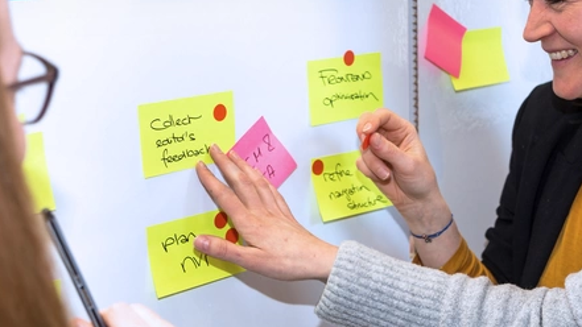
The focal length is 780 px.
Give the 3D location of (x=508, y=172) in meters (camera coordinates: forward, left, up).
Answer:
(1.44, -0.41, -0.02)

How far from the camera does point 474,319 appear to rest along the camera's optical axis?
985mm

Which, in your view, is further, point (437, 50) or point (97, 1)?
point (437, 50)

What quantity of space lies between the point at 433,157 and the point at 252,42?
0.44m

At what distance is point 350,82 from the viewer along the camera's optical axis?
115 centimetres

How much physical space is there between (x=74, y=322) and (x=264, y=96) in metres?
0.46

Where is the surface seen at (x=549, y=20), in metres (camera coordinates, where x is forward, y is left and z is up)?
(1.14, -0.38, 0.21)

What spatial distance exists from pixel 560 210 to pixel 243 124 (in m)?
0.53

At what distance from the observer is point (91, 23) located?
2.86ft

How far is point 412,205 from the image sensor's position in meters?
1.18

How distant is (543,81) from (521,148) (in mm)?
242

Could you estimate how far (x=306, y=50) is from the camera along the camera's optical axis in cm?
107

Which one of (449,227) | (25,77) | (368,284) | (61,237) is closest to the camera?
(61,237)

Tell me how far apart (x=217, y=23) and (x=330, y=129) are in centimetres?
25

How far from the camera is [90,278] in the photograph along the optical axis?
0.92m

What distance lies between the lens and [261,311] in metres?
1.09

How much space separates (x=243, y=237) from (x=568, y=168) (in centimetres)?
55

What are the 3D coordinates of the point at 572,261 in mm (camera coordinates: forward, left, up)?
(1202, -438, -153)

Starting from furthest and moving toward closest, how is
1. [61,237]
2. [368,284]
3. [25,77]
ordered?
[368,284]
[25,77]
[61,237]

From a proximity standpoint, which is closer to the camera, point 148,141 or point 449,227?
point 148,141

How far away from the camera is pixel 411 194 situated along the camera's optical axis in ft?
3.85

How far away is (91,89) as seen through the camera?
0.89 m

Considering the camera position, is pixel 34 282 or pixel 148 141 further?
pixel 148 141
